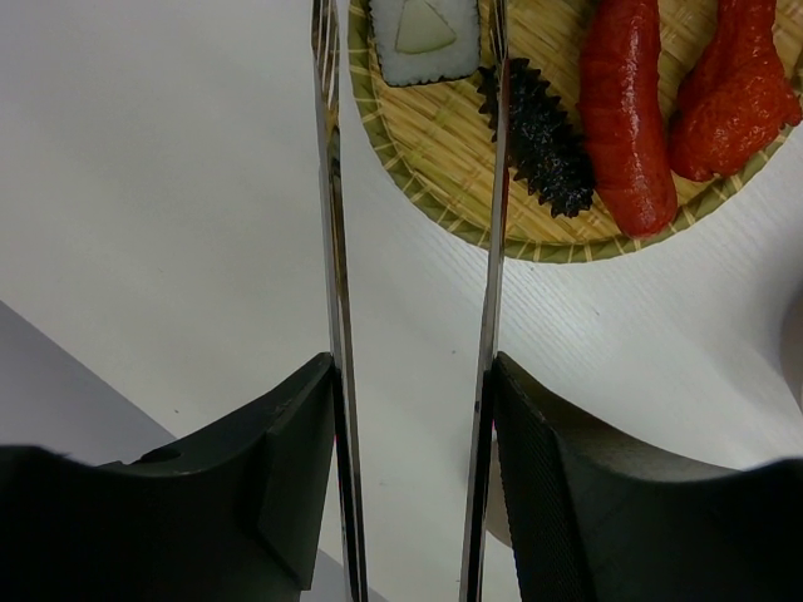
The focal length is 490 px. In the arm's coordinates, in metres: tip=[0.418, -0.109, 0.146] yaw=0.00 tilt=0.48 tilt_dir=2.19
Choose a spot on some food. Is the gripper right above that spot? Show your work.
Food: at (737, 100)
Spot straight below the gripper: (476, 242)
Offset right in the picture ≈ 0.091 m
Offset up in the picture ≈ 0.068 m
Picture right, in the arm's axes = (cos(yaw), sin(yaw)) = (cos(0.00), sin(0.00)) = (1.000, 0.000)
Picture up, in the arm's axes = (-sin(yaw), cos(yaw)) = (0.000, 1.000)
Move = offset right × picture right + offset up × picture up = 0.091 × (1.000, 0.000) + 0.068 × (0.000, 1.000) = (0.091, 0.068) m
Target = tip + move = (0.418, -0.109) + (0.091, 0.068) = (0.509, -0.041) m
Distance to move = √(0.091² + 0.068²) = 0.114 m
Lined up (within 0.02 m)? 0.114 ≥ 0.02, so no
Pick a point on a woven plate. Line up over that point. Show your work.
Woven plate: at (428, 131)
Spot straight below the gripper: (476, 242)
Offset right in the picture ≈ -0.025 m
Offset up in the picture ≈ 0.051 m
Picture right, in the arm's axes = (cos(yaw), sin(yaw)) = (cos(0.00), sin(0.00)) = (1.000, 0.000)
Picture up, in the arm's axes = (-sin(yaw), cos(yaw)) = (0.000, 1.000)
Move = offset right × picture right + offset up × picture up = -0.025 × (1.000, 0.000) + 0.051 × (0.000, 1.000) = (-0.025, 0.051) m
Target = tip + move = (0.418, -0.109) + (-0.025, 0.051) = (0.393, -0.058) m
Distance to move = √((-0.025)² + 0.051²) = 0.057 m
Lined up before the move (within 0.02 m)? 0.057 ≥ 0.02, so no
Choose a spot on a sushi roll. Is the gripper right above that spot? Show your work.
Sushi roll: at (428, 38)
Spot straight below the gripper: (476, 242)
Offset right in the picture ≈ -0.019 m
Offset up in the picture ≈ 0.089 m
Picture right, in the arm's axes = (cos(yaw), sin(yaw)) = (cos(0.00), sin(0.00)) = (1.000, 0.000)
Picture up, in the arm's axes = (-sin(yaw), cos(yaw)) = (0.000, 1.000)
Move = offset right × picture right + offset up × picture up = -0.019 × (1.000, 0.000) + 0.089 × (0.000, 1.000) = (-0.019, 0.089) m
Target = tip + move = (0.418, -0.109) + (-0.019, 0.089) = (0.399, -0.020) m
Distance to move = √((-0.019)² + 0.089²) = 0.091 m
Lined up (within 0.02 m)? 0.091 ≥ 0.02, so no
